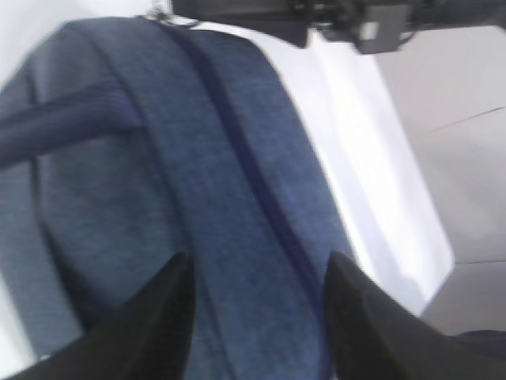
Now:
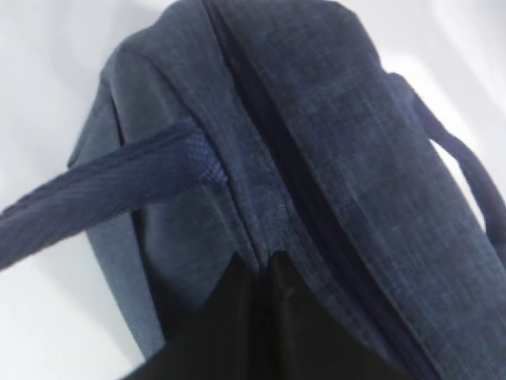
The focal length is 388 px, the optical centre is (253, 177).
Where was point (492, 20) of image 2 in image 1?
[382, 122]
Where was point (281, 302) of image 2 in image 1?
on the gripper
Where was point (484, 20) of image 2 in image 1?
[377, 121]
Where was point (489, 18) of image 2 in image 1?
[380, 120]
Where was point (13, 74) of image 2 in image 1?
out of view
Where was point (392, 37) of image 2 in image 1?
[311, 112]
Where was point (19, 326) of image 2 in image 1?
out of view
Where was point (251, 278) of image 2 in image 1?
on the gripper
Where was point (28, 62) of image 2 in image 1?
out of view
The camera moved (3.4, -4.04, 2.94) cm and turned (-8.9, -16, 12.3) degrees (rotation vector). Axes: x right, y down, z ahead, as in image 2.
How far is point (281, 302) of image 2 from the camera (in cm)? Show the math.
In image 1: it moves with the camera, so can't triangulate
Depth ≈ 8.7 cm
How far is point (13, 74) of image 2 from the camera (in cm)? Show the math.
In image 1: out of view, so can't triangulate
Depth ≈ 30.2 cm
